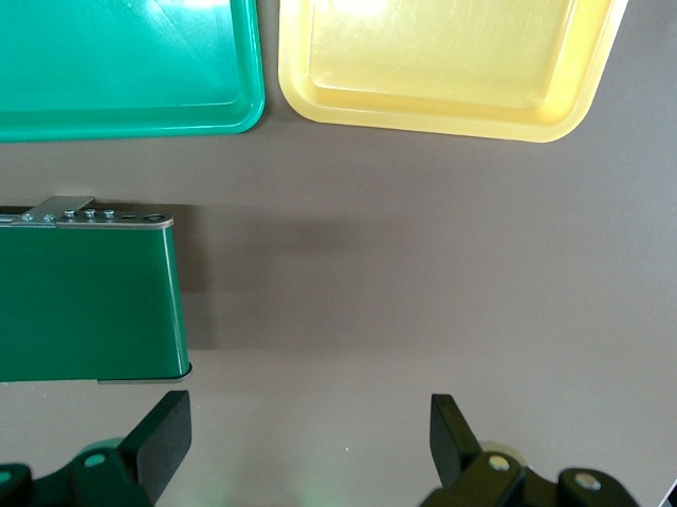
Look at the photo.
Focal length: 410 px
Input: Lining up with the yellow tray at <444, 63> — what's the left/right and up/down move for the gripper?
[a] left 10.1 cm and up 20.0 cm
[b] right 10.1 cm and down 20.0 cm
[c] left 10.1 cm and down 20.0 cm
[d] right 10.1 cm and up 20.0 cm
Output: d
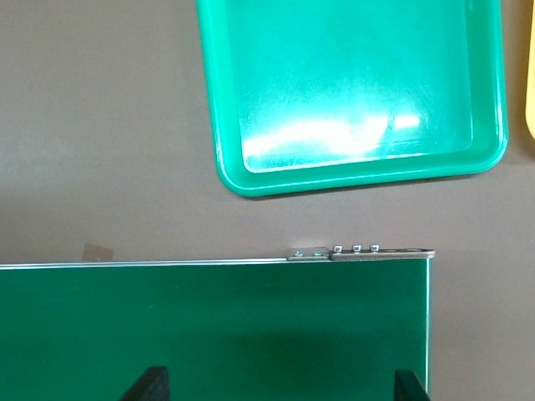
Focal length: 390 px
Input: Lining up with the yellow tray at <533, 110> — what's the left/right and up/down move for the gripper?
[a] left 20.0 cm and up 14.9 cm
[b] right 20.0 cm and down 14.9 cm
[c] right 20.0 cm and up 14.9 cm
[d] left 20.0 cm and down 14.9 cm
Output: c
